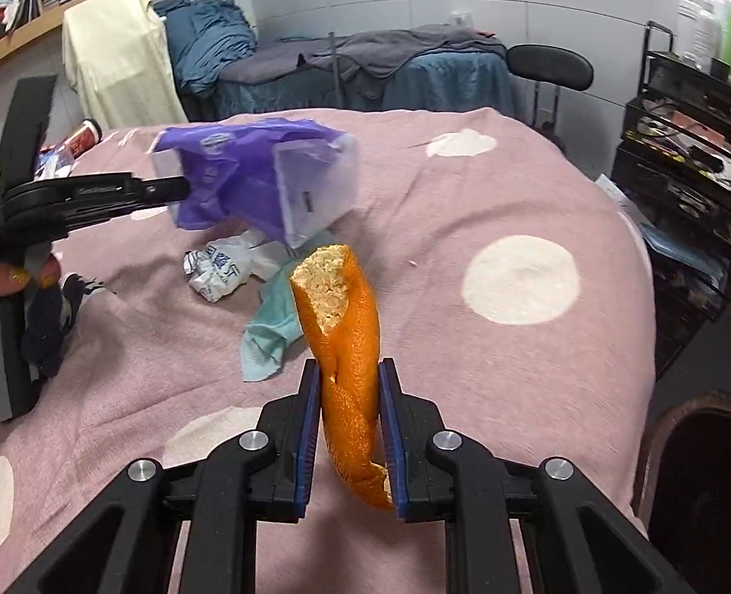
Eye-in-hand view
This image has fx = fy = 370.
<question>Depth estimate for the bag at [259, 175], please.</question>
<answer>Approximately 22.7 centimetres</answer>
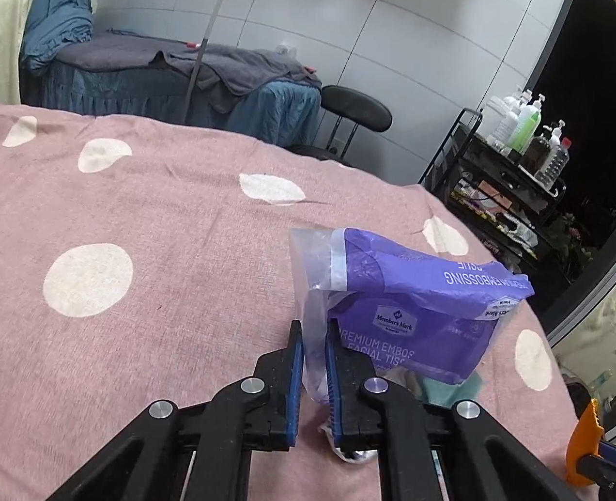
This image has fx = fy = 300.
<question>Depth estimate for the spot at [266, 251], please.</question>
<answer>Approximately 22.3 centimetres</answer>
